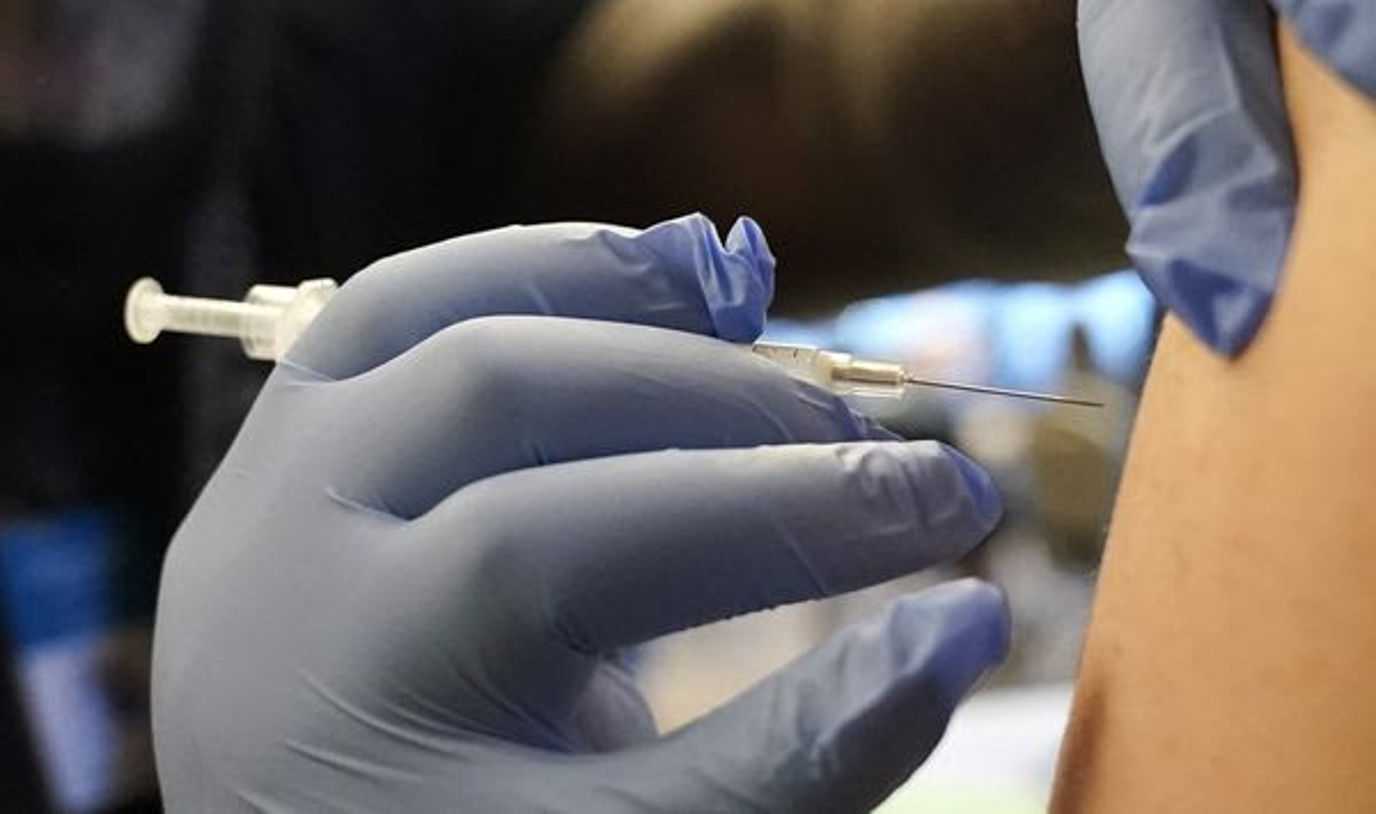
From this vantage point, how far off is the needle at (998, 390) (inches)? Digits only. 10.8
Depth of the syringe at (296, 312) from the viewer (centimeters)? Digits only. 31.2
